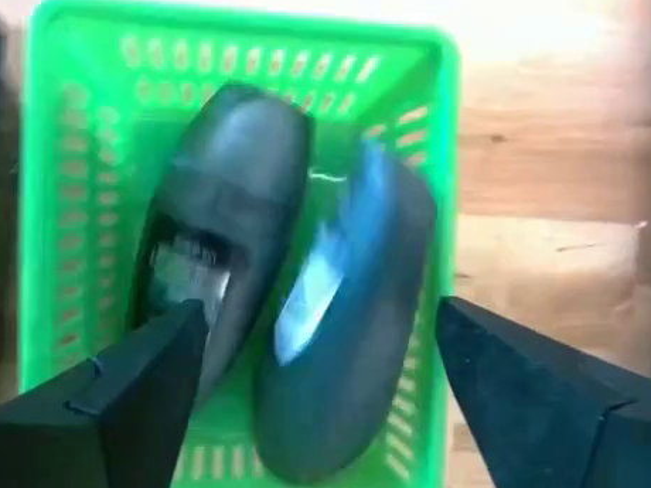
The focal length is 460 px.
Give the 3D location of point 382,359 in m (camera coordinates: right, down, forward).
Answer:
(0.014, 0.029, 0.116)

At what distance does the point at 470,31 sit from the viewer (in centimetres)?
19.4

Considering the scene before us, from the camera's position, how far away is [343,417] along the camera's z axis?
119 mm

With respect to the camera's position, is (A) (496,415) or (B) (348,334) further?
(B) (348,334)

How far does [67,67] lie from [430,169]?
103 mm

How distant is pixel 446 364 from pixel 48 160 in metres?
0.11

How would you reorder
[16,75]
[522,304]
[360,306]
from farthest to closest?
[522,304] → [16,75] → [360,306]

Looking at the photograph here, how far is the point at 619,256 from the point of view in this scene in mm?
213

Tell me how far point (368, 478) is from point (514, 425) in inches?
3.46

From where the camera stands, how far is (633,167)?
0.698 feet

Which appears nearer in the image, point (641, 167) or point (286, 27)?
point (286, 27)

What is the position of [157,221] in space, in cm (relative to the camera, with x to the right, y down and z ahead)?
(-4.9, -0.7, 13.1)

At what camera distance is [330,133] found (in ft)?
0.56

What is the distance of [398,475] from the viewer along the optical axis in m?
0.14

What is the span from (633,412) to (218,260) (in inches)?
3.82

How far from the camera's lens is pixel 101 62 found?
0.417 ft

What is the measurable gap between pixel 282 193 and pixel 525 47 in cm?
13.6

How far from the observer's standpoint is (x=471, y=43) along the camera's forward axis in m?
0.19

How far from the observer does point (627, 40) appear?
0.21 m

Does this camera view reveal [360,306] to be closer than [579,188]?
Yes

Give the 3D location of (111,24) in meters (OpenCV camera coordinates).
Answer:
(-0.057, -0.058, 0.117)

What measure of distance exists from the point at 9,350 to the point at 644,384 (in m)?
0.18

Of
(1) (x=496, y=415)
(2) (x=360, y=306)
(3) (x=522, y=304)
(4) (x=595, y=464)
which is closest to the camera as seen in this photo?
(4) (x=595, y=464)
